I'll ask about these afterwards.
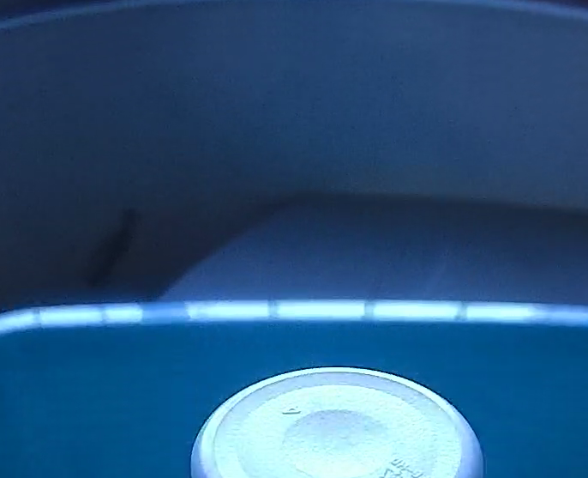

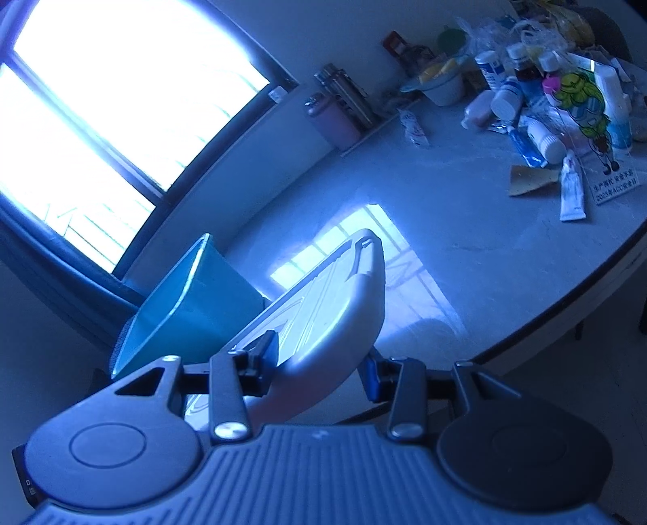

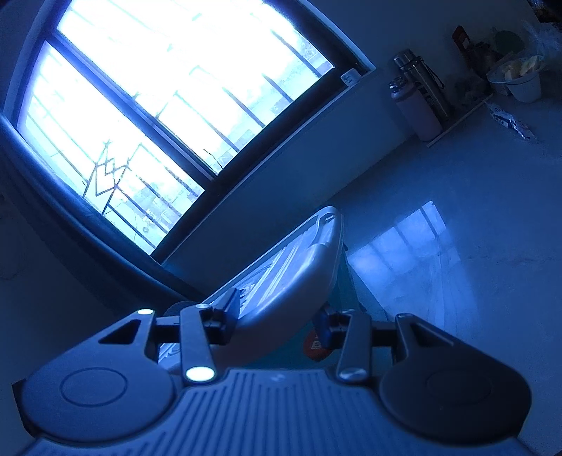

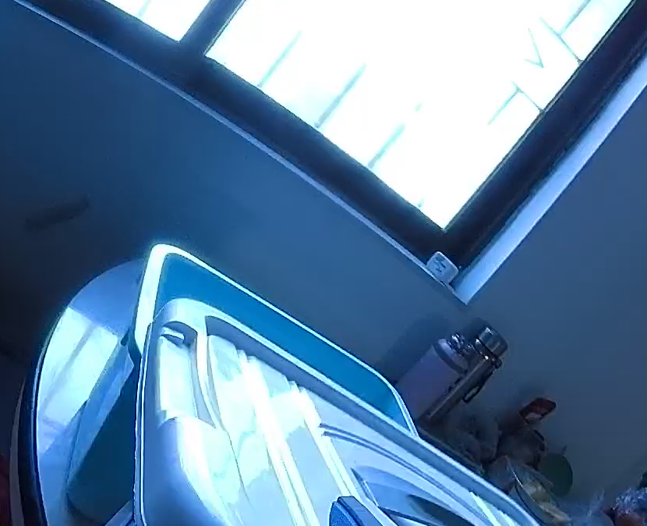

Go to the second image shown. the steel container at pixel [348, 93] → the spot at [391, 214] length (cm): 49
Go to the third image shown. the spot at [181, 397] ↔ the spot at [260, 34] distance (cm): 106
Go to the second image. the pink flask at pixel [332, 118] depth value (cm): 74
